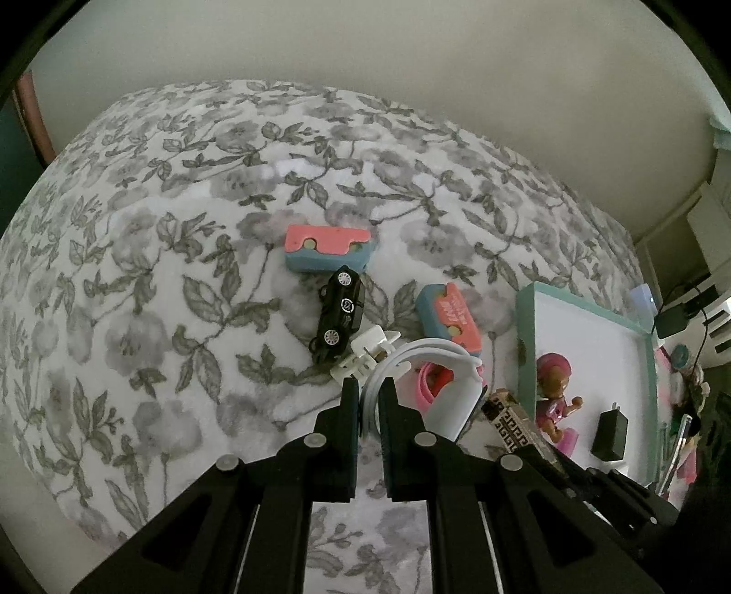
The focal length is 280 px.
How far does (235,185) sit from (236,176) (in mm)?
13

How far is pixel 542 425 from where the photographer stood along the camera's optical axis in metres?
0.187

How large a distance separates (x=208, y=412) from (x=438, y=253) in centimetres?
23.8

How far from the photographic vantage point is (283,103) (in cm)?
32.2

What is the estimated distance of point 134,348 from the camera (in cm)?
17.2

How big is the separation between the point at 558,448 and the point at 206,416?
0.991ft

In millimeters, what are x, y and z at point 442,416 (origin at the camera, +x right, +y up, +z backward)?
(35, -45, -116)

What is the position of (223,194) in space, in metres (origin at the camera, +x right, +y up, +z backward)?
(-0.142, 0.120, -0.238)

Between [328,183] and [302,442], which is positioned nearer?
[302,442]

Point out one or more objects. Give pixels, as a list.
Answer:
- white smartwatch [438,388]

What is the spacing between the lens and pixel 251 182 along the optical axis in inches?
9.77

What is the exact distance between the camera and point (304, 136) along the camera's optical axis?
29.2 cm

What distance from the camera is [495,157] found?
1.151ft

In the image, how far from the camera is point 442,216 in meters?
0.273

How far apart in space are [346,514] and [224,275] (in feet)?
0.681

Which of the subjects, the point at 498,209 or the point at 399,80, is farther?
the point at 399,80

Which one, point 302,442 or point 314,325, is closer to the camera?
point 302,442

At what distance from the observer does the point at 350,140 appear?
30.0 cm
